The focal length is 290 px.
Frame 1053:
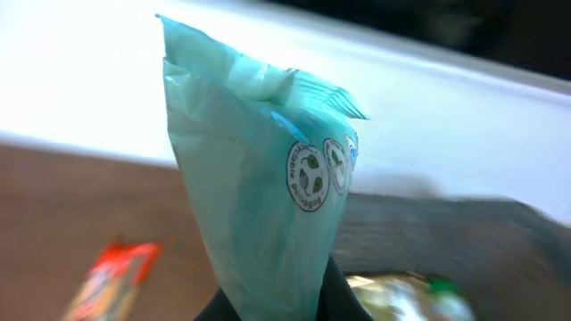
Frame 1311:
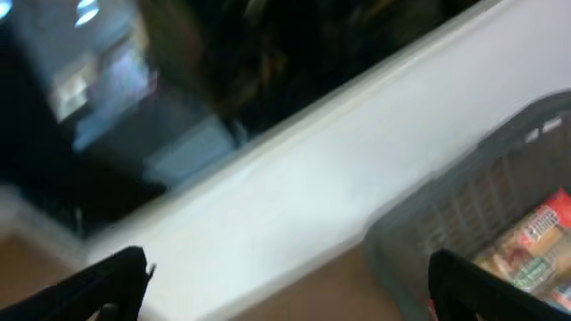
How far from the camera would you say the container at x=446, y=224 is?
I'd estimate 49.6 cm.
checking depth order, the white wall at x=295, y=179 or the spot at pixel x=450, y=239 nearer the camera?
Going with the spot at pixel x=450, y=239.
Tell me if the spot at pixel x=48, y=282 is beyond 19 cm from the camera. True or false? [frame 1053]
True.
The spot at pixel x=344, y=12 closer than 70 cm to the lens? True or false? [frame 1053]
True.
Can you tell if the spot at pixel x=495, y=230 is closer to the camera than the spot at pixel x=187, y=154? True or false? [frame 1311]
True.
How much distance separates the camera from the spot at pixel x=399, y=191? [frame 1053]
74.6 cm from the camera.
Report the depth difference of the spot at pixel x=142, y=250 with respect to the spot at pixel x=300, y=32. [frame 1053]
The gap is 7.5 cm.
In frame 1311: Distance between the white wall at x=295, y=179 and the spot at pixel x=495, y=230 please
Looks like 40.8 cm.
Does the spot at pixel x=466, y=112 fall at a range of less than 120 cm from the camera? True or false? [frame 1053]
True.
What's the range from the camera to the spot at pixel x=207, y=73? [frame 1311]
It's 67.7 cm away.
